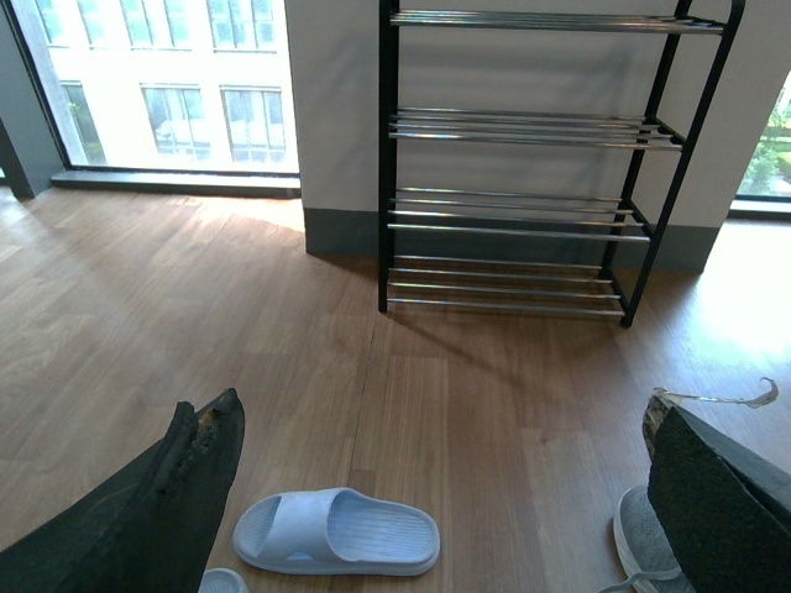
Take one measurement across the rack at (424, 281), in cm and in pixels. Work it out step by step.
True span ≈ 49.2 cm
Edge pixels: (380, 161), (689, 163)
Apparent span = √((689 - 380)² + (163 - 161)²) = 309 px
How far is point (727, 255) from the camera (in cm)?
130.3
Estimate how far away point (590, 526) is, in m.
0.627
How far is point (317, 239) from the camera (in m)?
1.206
